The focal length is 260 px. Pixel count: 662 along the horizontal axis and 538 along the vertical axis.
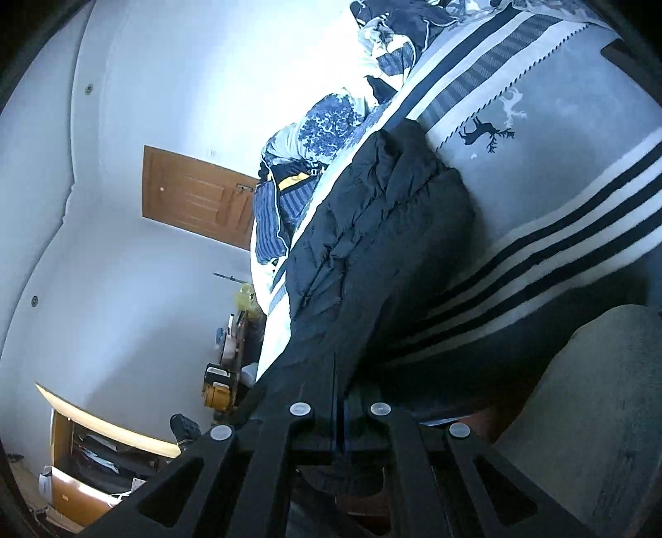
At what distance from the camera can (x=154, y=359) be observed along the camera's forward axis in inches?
68.90

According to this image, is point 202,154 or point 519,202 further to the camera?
point 202,154

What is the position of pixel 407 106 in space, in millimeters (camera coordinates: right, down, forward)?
(188, -480, 509)

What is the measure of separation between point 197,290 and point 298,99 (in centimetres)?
204.8

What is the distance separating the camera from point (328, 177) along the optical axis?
96.8 cm

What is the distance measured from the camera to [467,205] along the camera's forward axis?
0.879 feet

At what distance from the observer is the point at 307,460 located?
0.223 feet

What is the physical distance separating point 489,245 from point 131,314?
105.10 inches

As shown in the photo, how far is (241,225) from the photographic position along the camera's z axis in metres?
2.659

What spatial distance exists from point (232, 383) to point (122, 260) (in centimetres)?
193.5

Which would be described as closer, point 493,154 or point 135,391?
point 493,154

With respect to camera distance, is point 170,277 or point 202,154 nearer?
point 202,154

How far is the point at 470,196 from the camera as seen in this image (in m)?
0.277

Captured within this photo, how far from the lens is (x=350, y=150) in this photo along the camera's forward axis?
0.810 m

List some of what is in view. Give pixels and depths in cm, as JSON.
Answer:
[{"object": "deer motif", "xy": [486, 135], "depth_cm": 26.1}, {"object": "wooden door", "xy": [195, 195], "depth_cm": 225.8}]

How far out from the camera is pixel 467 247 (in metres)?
0.268

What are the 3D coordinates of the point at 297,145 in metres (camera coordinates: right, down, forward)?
(-0.167, -0.641, 0.968)

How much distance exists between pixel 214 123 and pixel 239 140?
301 millimetres
